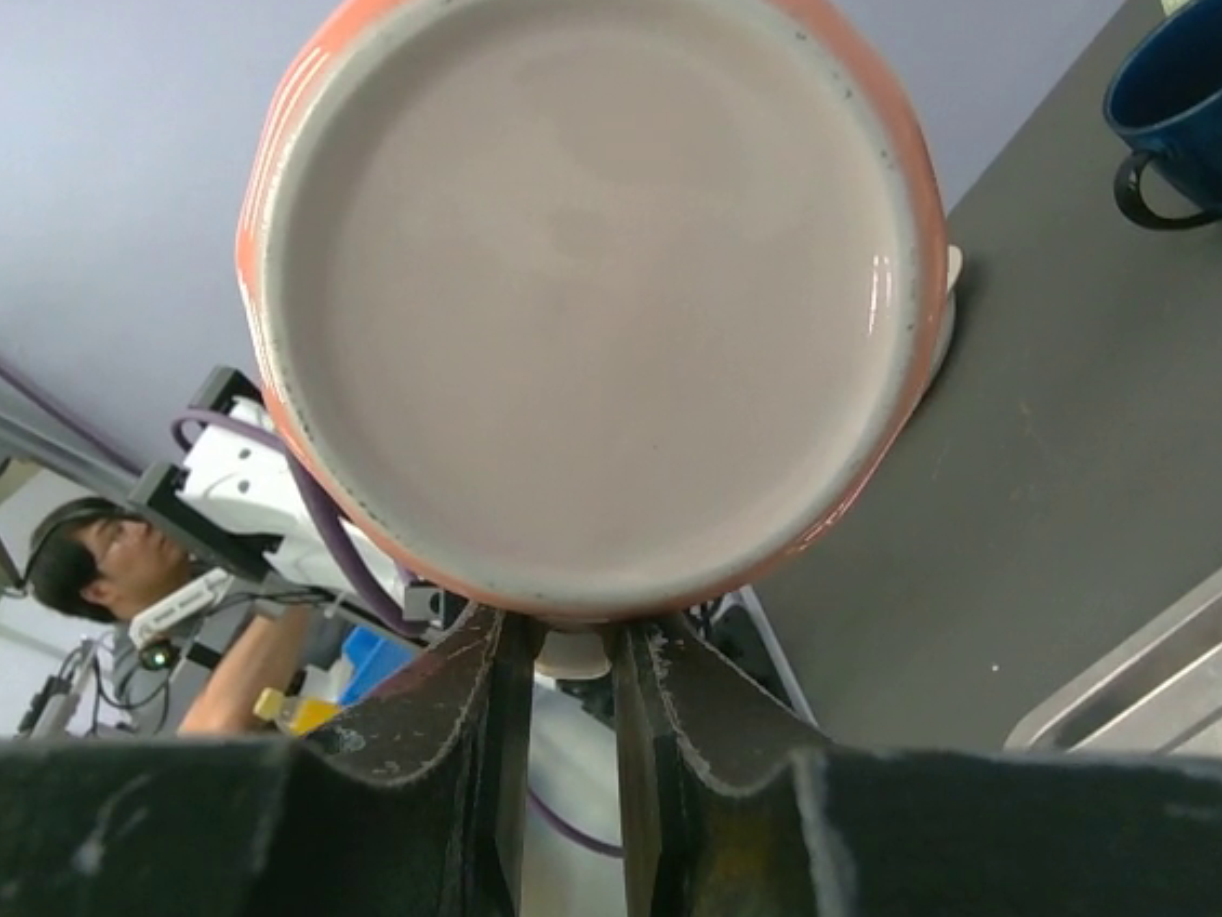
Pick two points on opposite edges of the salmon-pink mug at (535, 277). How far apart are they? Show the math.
Actual size ≈ 7.8 cm
Opposite edges: (241, 277), (944, 277)
Apparent size = 944 − 241 = 703 px
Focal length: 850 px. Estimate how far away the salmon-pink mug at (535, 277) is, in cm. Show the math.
Distance from the camera = focal length × actual size / apparent size = 850 × 7.8 / 703 = 9.4 cm
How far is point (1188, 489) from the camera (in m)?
0.390
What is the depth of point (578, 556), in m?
0.104
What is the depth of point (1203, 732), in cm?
33.1
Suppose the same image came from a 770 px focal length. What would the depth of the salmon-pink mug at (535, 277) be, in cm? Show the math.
Distance from the camera = focal length × actual size / apparent size = 770 × 7.8 / 703 = 8.5 cm
